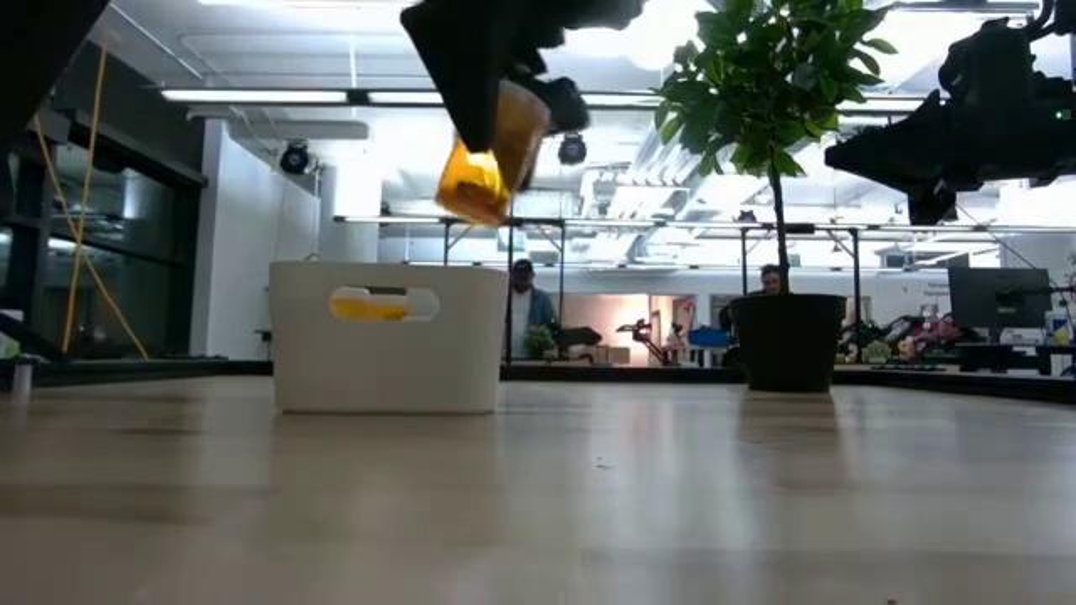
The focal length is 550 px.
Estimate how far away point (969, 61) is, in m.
0.36
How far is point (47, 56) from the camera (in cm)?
37.8
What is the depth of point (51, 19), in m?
0.37
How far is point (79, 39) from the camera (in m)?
0.39
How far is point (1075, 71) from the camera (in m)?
0.39
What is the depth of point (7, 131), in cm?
38.2
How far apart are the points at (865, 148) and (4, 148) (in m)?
0.63
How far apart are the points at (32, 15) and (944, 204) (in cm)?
68.2
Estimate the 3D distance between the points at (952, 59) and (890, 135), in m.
0.08
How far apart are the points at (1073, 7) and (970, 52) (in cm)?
13.0
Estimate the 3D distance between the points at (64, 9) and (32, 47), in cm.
3.4
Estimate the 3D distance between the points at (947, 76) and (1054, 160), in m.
0.11
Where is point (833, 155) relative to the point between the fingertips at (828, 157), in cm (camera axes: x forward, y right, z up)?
-0.6, 0.1, 0.0
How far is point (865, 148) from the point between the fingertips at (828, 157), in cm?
2.7
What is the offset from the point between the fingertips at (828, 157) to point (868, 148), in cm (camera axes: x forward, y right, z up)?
-2.1, 2.0, 0.1
